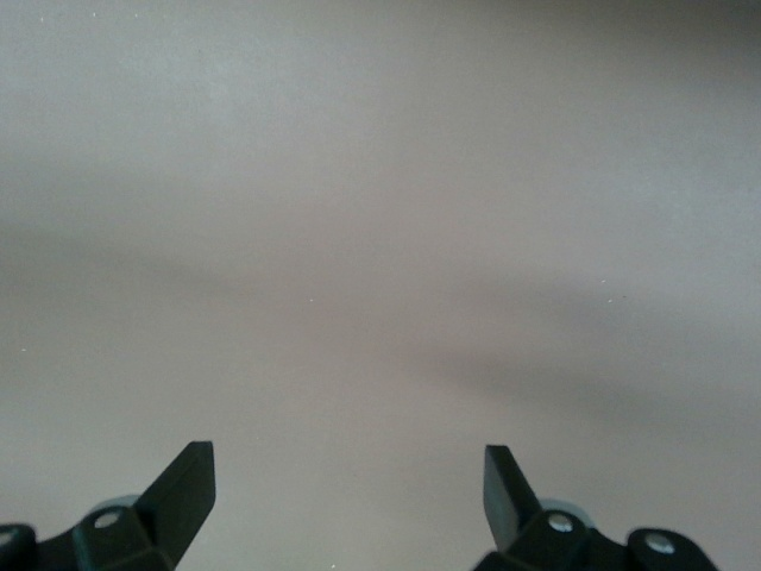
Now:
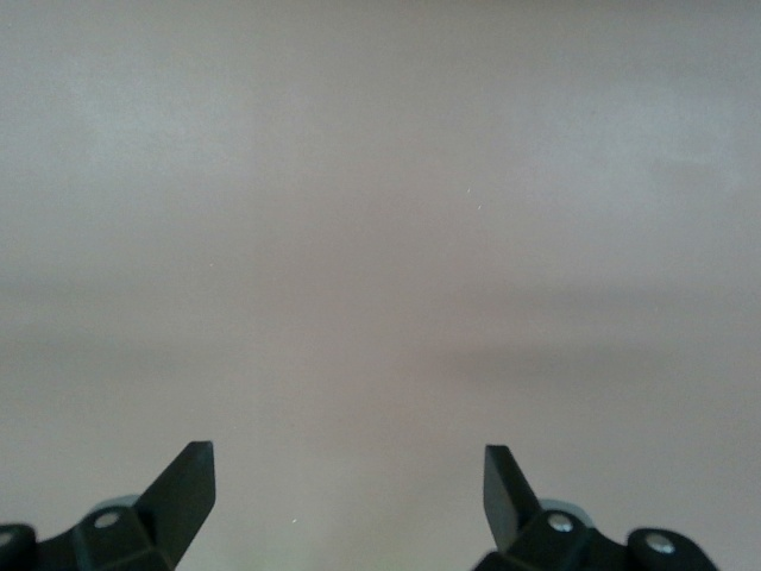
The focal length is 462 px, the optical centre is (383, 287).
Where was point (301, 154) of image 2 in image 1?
[436, 205]
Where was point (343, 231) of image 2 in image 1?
[460, 293]
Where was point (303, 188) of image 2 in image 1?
[430, 241]
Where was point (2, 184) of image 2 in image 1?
[121, 176]
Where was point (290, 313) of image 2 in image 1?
[384, 365]
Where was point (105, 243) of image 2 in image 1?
[210, 255]
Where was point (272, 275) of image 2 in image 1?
[375, 323]
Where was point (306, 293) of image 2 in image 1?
[405, 348]
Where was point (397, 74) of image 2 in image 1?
[562, 141]
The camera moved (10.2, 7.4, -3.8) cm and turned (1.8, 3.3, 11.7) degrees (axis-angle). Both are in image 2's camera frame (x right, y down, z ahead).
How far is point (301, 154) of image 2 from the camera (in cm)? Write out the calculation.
Match in image 1: (436, 205)
Lens distortion: small
Corrected for the turn = (436, 205) rotated by (-1.8, -3.3, -11.7) degrees = (393, 214)
Shift in x = 393 - 301 = 92 px
Pixels from centre = 393 - 383 = 10 px
Depth = (focal length · move right - pixels from centre · move ahead) / shift = (462 · 10.2 - 10 · (-3.8)) / 92 = (4712.4 - (-38)) / 92 = 4750.4 / 92 = 51.6 cm
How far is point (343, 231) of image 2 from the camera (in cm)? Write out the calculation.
Match in image 1: (460, 293)
Lens distortion: small
Corrected for the turn = (460, 293) rotated by (-1.8, -3.3, -11.7) degrees = (434, 294)
Shift in x = 434 - 343 = 91 px
Pixels from centre = 434 - 383 = 51 px
Depth = (focal length · move right - pixels from centre · move ahead) / shift = (462 · 10.2 - 51 · (-3.8)) / 91 = (4712.4 - (-193.8)) / 91 = 4906.2 / 91 = 53.9 cm
